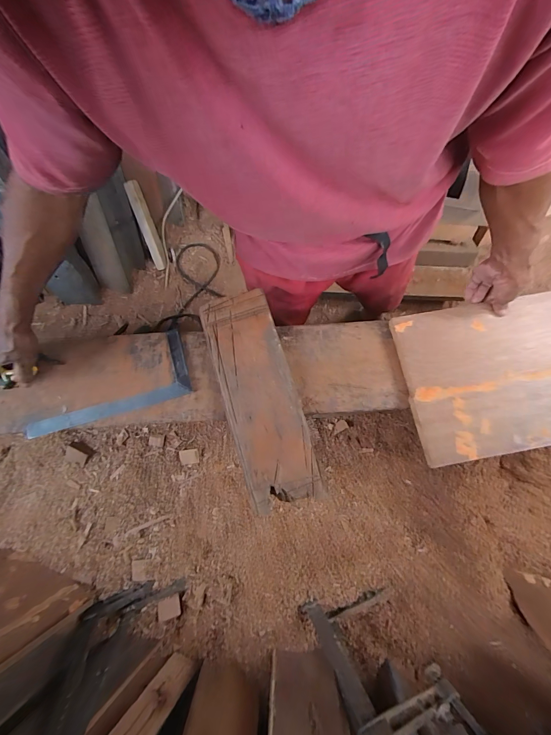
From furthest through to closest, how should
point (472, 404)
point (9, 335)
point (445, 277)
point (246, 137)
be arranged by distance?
point (445, 277)
point (472, 404)
point (9, 335)
point (246, 137)

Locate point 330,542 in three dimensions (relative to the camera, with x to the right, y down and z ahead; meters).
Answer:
(0.126, 0.401, 0.754)

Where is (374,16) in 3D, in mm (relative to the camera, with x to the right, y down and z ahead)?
(52, -184, 170)

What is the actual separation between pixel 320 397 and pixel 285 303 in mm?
241

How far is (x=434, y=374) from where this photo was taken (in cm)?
60.2

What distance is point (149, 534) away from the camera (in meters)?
0.780

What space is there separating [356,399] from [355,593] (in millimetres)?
433

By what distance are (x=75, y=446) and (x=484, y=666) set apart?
97.4 centimetres

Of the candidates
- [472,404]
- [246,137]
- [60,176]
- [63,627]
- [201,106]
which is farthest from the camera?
[63,627]

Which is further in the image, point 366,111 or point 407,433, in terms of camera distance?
point 407,433

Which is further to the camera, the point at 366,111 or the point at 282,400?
the point at 282,400

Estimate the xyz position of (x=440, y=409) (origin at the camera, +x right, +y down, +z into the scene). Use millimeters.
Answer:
(296, 76, 590)

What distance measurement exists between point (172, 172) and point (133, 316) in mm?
1162

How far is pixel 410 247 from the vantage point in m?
0.588

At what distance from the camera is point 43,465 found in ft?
2.735

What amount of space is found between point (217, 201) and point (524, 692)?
876 millimetres

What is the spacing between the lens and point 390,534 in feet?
2.408

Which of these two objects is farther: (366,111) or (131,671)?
(131,671)

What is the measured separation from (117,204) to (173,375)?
0.918 m

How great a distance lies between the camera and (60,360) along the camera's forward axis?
0.599m

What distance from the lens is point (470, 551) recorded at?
2.170 ft

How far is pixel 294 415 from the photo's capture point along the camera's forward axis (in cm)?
57.9

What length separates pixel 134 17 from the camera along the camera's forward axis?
17.4cm
